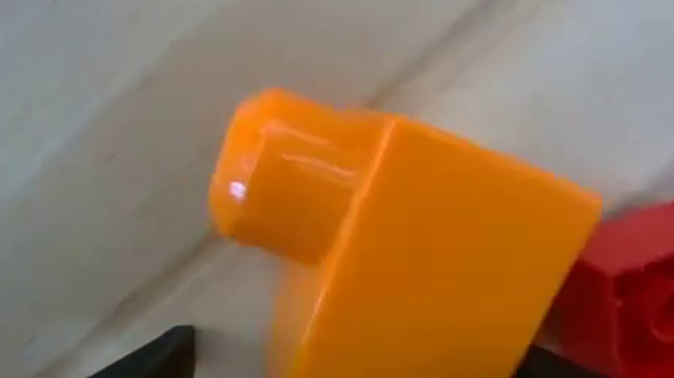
Where should a robot be, left or right of the red block at pixel [667, 308], to push it away from the side edge of the picture it's nearest? Answer: right
In a selfie-style mirrored version of this photo, is the red block at pixel [667, 308] on the right side? Answer: no
